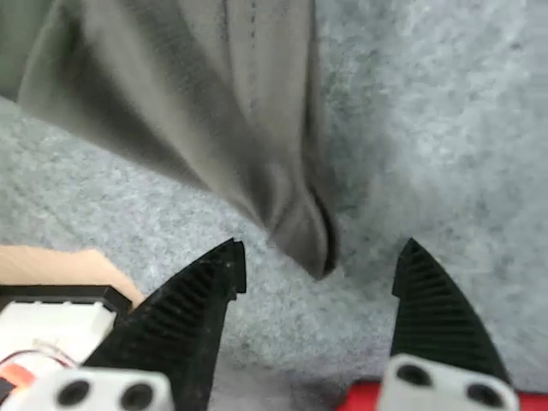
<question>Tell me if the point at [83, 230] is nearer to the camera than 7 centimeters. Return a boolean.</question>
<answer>false</answer>
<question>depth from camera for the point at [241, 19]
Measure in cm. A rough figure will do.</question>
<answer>9 centimeters</answer>
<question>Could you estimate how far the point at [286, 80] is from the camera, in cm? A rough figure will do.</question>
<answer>10 centimeters</answer>
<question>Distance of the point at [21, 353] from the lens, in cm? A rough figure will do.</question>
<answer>16 centimeters</answer>
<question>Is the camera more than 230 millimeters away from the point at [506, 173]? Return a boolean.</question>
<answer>false</answer>
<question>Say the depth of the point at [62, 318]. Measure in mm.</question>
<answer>159 millimeters</answer>
